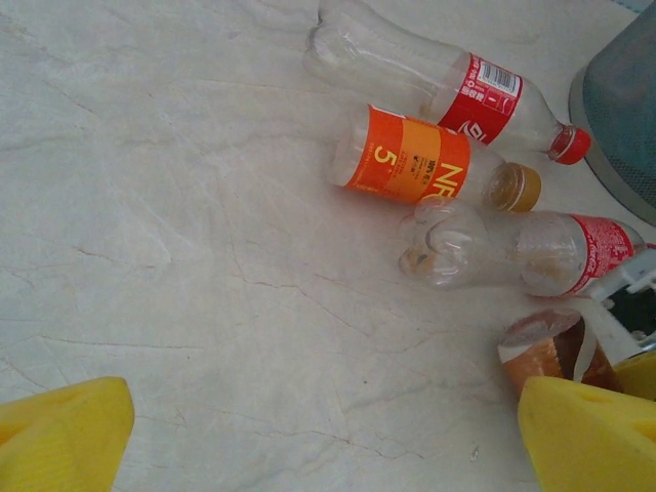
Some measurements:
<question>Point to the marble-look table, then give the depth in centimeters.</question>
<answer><185, 236>, 26 cm</answer>
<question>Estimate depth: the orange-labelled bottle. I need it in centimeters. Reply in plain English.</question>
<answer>Depth: 26 cm.</answer>
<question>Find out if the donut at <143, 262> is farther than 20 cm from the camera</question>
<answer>I can't tell, because I don't see any donut.</answer>
